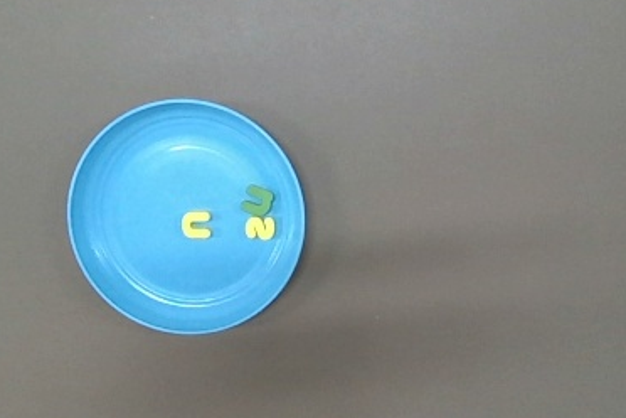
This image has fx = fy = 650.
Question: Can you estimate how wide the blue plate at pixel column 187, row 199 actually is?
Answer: 197 mm

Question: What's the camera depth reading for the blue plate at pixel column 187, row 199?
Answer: 558 mm

